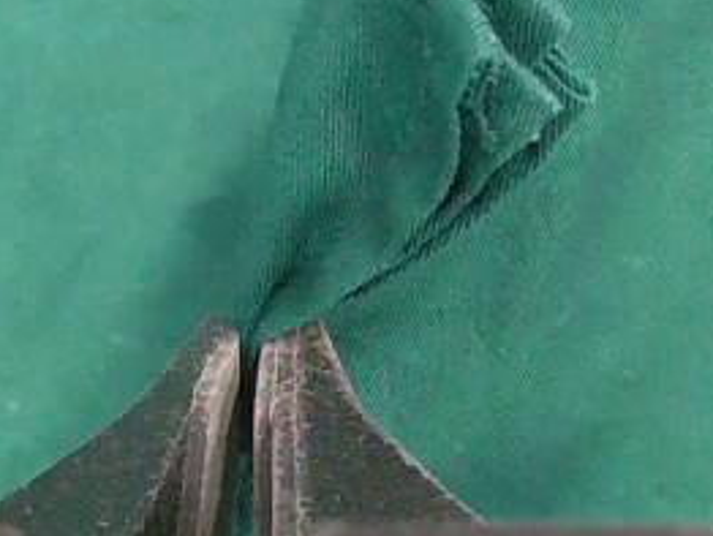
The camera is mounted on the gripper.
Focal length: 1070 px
The depth of pixel [613, 183] is 23.1 cm.
Comparing pixel [534, 99] with pixel [463, 333], the object at greater depth is pixel [463, 333].
Pixel [145, 341] lies at a distance from pixel [317, 107] of about 10.5 cm.
In this photo, of pixel [145, 341] and pixel [317, 107], the one closer to the camera is pixel [317, 107].
Pixel [319, 142] appears at a camera distance of 13.6 cm.
